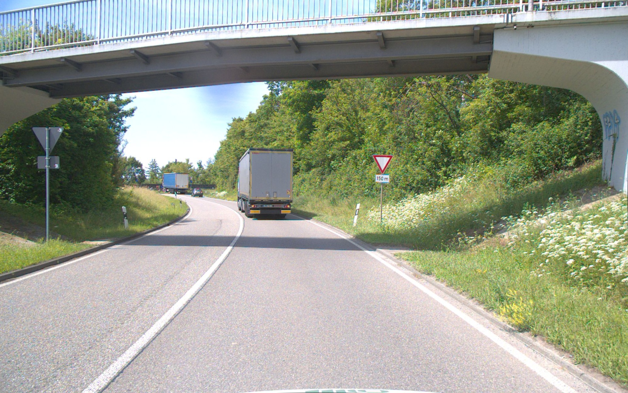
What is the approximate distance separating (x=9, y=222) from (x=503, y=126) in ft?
64.0

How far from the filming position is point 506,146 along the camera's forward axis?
792 inches

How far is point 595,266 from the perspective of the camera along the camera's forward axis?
756 centimetres

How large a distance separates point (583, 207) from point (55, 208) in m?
20.9

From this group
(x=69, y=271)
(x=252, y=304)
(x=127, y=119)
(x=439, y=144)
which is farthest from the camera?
(x=127, y=119)

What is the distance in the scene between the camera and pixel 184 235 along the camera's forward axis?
1993cm

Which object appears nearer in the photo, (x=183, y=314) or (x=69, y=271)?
(x=183, y=314)

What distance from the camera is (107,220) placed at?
23.9 meters

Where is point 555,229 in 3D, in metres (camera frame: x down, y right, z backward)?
(0.59, 4.05, -9.05)

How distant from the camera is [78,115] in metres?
23.3

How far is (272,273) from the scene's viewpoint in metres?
10.3

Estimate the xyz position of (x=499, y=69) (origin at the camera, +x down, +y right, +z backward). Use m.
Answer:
(-3.11, 4.77, -13.97)

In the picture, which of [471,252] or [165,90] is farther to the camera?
[165,90]

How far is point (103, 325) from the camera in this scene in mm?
6253

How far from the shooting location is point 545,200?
13.1 metres

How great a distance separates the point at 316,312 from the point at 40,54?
11.8 metres

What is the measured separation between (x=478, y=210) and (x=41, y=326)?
44.1 feet

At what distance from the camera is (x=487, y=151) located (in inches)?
902

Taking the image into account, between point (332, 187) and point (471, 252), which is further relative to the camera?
point (332, 187)

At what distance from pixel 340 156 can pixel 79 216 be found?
27.8 metres

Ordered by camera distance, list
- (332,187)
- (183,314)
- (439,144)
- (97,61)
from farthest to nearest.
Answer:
(332,187)
(439,144)
(97,61)
(183,314)

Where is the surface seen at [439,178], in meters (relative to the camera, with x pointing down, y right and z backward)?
(-0.64, 5.38, -23.68)

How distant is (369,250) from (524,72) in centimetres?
601
